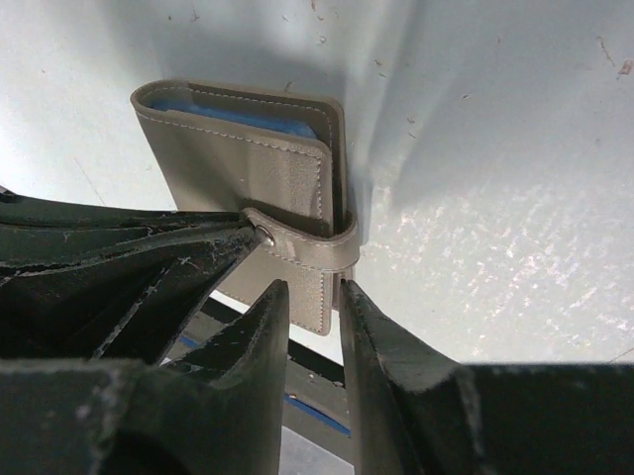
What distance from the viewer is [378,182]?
142 mm

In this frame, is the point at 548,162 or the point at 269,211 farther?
the point at 269,211

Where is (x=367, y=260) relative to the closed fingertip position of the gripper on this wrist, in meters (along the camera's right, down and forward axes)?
(0.021, -0.008, 0.022)

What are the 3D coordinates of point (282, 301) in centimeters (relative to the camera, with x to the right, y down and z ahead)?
(-1.0, 1.9, 12.8)

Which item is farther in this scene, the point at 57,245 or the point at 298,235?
the point at 298,235

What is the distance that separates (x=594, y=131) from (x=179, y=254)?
0.123m

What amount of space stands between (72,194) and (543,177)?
254 millimetres

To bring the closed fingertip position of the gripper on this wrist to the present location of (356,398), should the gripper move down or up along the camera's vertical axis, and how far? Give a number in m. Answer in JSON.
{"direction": "down", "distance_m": 0.023}

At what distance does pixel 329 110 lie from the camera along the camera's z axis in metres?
0.128

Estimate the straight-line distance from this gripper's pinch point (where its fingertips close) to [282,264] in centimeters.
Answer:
2.5

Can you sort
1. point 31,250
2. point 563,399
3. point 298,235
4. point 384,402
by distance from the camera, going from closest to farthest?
point 563,399 → point 384,402 → point 31,250 → point 298,235

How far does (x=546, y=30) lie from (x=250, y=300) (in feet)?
0.527

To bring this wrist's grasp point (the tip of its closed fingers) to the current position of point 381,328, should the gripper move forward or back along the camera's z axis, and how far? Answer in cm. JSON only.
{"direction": "back", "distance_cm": 5.1}

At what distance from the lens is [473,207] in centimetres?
13.2

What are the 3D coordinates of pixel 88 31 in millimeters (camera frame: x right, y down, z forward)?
(-85, -77, 157)

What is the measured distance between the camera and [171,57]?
148 millimetres

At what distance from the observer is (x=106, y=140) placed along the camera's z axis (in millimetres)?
200

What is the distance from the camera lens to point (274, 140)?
12.9cm

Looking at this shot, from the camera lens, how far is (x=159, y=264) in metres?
0.137

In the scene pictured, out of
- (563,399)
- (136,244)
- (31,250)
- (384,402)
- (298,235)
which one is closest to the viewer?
(563,399)

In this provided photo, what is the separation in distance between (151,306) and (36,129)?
150mm

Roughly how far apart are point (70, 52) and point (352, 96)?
124 mm

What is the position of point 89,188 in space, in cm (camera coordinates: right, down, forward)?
(-13.0, -2.8, 24.2)

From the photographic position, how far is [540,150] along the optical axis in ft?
0.363

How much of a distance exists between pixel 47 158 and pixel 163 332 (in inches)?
6.22

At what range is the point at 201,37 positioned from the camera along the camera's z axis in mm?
136

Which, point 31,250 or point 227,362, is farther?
point 31,250
